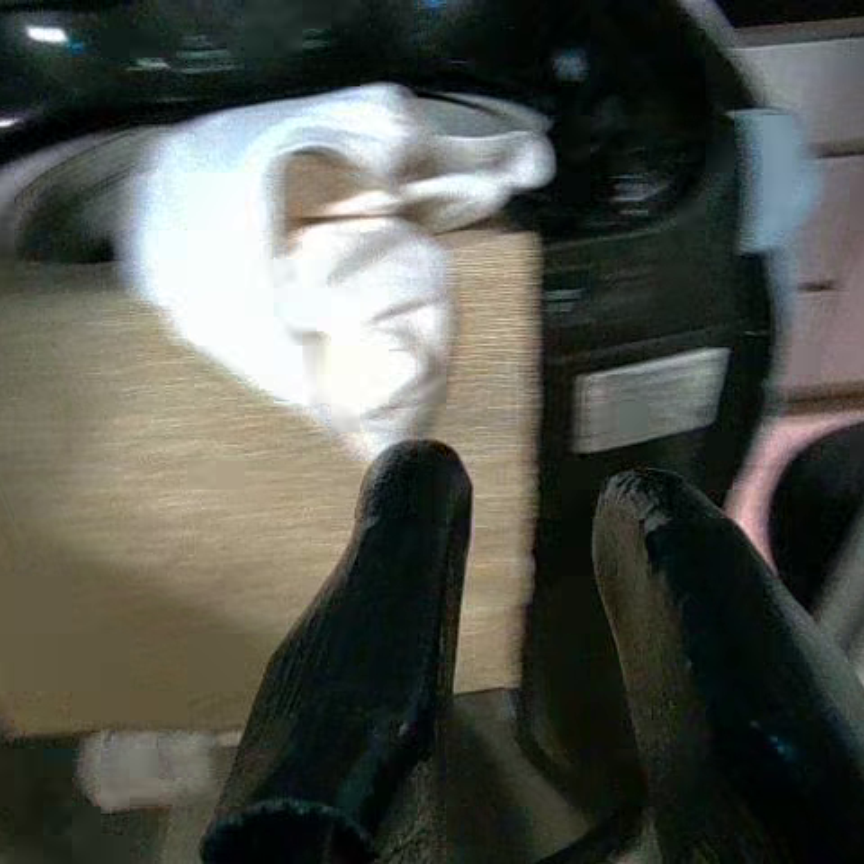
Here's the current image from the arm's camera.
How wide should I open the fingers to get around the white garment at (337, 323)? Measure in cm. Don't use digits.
twelve centimetres
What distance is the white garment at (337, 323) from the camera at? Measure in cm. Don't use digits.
twenty-nine centimetres
